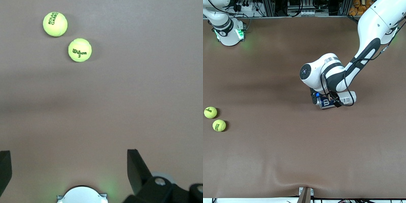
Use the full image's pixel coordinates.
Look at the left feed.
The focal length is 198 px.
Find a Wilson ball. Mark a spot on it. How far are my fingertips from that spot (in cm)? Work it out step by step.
Where the fingertips would meet: at (69, 153), depth ≈ 16.4 cm
Wilson ball: at (80, 50), depth ≈ 54.8 cm
Forward = object depth − fingertip depth = 54.8 − 16.4 = 38.4 cm
Right of the fingertips ≈ 0.5 cm
Down from the fingertips ≈ -14.6 cm
Straight-line distance = √(forward² + right² + down²) = √(38.4² + 0.5² + (-14.6)²) = 41.1 cm
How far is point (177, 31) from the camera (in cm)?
59.5
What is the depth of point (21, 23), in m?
0.590
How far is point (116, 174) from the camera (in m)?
0.705
